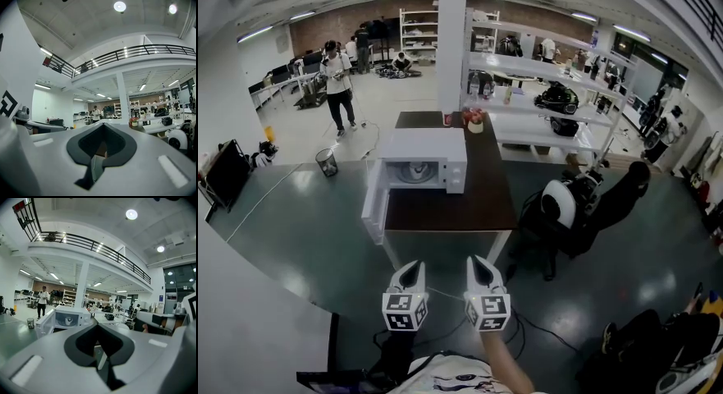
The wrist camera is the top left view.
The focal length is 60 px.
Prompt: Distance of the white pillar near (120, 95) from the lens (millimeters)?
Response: 1620

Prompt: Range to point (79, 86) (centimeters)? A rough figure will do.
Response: 272

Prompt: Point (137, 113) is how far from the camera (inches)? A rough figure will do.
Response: 58

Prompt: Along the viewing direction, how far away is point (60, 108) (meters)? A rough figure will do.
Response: 3.31

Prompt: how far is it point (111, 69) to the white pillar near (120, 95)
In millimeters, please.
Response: 978

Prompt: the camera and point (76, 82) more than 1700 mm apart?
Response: Yes.

